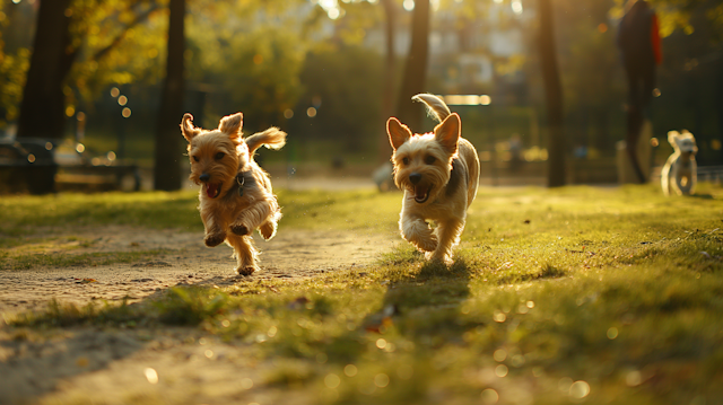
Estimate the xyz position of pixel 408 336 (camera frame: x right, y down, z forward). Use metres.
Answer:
(0.24, 0.69, 3.07)

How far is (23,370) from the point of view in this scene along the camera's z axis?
2.85 metres

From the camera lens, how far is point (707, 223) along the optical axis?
6.97m

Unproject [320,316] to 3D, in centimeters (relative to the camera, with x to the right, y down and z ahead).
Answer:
(-25, 69, 362)

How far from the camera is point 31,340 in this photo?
3318 millimetres

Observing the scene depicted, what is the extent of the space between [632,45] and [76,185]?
17207mm

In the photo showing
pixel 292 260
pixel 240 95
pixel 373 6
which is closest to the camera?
pixel 292 260

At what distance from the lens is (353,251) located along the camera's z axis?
7.18m

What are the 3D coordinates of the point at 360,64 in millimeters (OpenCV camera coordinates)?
(-54, -13157, 57281)

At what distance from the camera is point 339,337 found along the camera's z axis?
311cm

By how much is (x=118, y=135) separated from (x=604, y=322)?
27044 mm

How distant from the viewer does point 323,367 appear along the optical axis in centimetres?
275

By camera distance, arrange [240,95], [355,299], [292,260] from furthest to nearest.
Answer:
[240,95]
[292,260]
[355,299]

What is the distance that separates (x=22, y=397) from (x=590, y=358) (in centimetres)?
242

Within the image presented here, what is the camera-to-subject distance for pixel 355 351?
9.50ft

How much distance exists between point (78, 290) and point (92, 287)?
0.17m

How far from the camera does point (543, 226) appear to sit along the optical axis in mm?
8320

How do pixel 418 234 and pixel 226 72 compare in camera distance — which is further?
pixel 226 72

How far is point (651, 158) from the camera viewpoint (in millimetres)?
19906

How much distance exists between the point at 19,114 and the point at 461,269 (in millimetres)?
16737

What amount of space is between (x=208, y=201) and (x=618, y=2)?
68.6 ft

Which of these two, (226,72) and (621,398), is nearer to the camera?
(621,398)

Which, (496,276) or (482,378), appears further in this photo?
(496,276)
